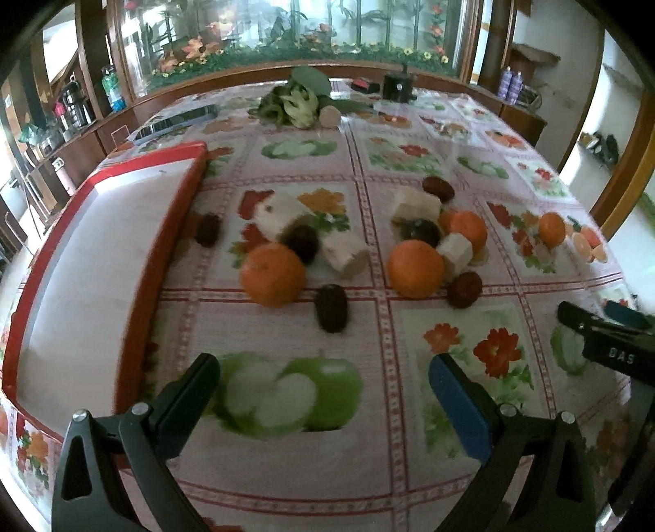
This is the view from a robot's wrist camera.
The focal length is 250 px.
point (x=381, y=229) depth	0.185 m
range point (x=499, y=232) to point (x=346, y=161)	0.167 m
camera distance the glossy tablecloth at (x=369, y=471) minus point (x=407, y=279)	-0.038 m
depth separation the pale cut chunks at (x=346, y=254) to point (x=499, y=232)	0.049 m
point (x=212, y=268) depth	0.164 m
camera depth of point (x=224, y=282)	0.158 m
